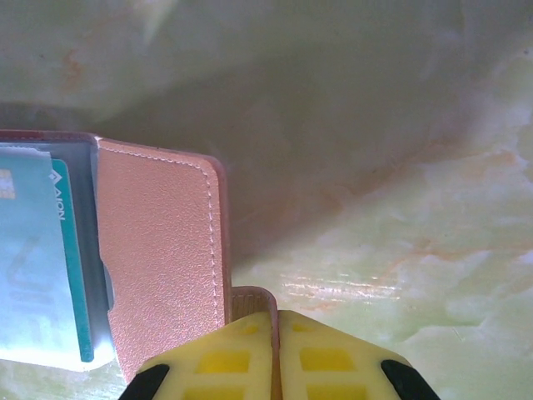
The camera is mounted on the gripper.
Is the tan leather wallet within a radius of 2.5 centimeters around the gripper fingertips?
Answer:
No.
How far is the credit card at (60, 177) from the tool's pointing line, up or down, in the wrist camera image?
Answer:
Roughly 3.3 centimeters up.
The credit card at (60, 177), left or right of the fingertips, and how much?
Answer:
For the credit card at (60, 177): 7.3 centimeters to the left.
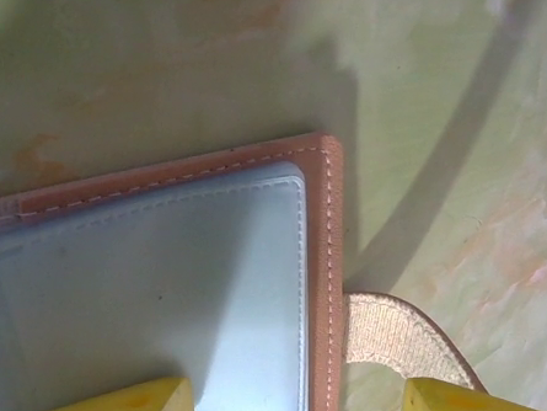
Is the tan-brown leather cover at (316, 153) within a radius of 3 centimeters around the gripper fingertips?
Answer:
No.
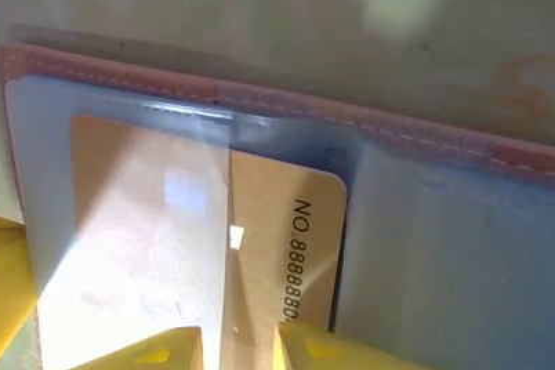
Is the card holder at (521, 283) within a radius of 8 centimeters around the gripper fingertips?
Answer:
Yes.
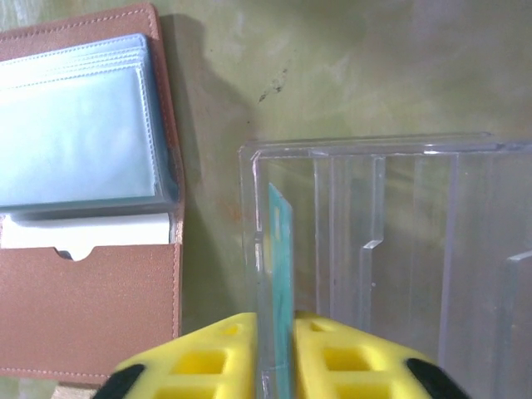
Is the card holder at (76, 317) within a radius of 20 centimeters around the gripper fingertips?
Answer:
Yes.
